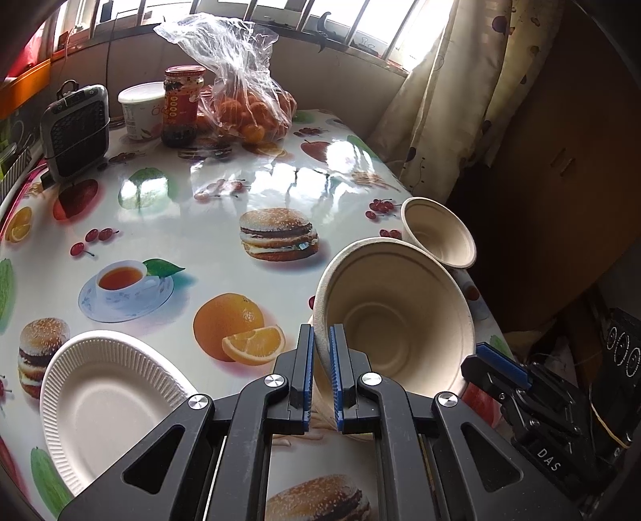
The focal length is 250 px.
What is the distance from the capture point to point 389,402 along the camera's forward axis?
0.220 ft

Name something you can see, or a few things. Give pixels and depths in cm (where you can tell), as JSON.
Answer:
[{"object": "glossy fruit-and-burger tablecloth", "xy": [192, 237], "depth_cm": 24.0}, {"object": "tilted beige paper bowl", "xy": [395, 317], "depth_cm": 19.5}, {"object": "white paper plate", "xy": [104, 405]}, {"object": "smaller beige bowl", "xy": [439, 237], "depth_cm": 35.9}]

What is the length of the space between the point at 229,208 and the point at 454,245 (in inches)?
12.91

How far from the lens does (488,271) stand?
2.765ft

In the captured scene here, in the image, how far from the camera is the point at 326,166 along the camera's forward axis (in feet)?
1.338

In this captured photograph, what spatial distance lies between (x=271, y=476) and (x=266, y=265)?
0.659 feet

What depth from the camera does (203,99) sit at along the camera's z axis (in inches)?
13.45

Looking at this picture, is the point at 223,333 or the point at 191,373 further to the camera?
the point at 223,333

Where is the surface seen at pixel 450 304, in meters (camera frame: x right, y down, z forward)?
(0.104, 0.028, 0.174)

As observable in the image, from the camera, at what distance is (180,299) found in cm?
19.9

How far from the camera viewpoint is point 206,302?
20.7 cm

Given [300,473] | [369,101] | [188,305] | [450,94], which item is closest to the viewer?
[300,473]

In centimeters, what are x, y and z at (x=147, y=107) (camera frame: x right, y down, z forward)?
(-27.5, -25.9, 25.7)

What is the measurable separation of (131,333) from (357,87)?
2.537 feet

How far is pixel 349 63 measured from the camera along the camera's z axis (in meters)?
0.506

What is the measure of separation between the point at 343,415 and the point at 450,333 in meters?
0.139

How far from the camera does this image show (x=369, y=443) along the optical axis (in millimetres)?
178

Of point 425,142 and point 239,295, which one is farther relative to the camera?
point 425,142
